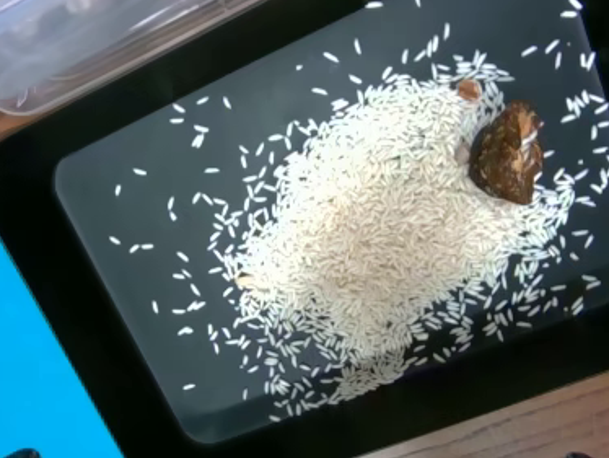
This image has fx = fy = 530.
### Does the small brown food scrap at <507, 149> measure wider than 1.4 centimeters across? Reply YES or NO.
YES

### Tell me the distance between the camera and the small brown food scrap at <507, 149>.
It's roughly 20.2 centimeters from the lens.

